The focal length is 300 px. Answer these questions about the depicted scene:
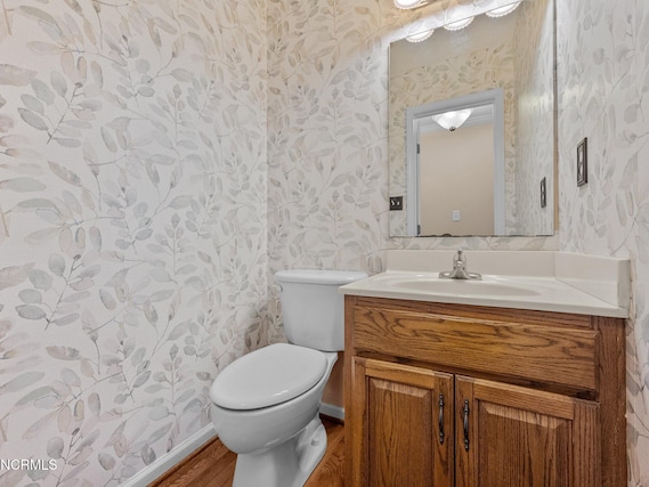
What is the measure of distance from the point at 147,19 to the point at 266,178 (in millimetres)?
854

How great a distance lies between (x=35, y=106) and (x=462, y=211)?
5.06 feet

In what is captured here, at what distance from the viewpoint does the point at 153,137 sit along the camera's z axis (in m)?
1.16

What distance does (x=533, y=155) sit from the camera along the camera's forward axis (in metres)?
1.27

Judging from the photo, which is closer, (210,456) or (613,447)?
(613,447)

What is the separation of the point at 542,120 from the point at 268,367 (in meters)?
1.47

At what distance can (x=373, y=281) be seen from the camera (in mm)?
1181

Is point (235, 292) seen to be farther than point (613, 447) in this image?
Yes

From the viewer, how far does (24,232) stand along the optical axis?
830 mm

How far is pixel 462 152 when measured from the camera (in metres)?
1.36

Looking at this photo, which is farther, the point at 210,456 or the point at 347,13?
the point at 347,13

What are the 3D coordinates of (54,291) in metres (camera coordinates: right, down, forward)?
(-0.80, 0.14, 0.89)

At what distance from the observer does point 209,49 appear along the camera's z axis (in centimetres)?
141

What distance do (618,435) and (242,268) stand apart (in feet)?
4.77

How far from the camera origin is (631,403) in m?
0.68

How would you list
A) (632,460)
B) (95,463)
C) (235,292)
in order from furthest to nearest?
(235,292) > (95,463) > (632,460)

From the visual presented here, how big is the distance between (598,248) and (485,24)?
42.3 inches

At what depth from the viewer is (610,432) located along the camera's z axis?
2.33 feet

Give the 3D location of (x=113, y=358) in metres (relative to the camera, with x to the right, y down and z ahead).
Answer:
(-0.73, 0.40, 1.03)

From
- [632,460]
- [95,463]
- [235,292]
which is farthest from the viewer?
[235,292]

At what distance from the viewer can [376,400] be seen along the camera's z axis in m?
0.97

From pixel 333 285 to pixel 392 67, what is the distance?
109 cm

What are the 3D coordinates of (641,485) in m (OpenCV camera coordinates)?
(0.65, 0.49, 0.63)
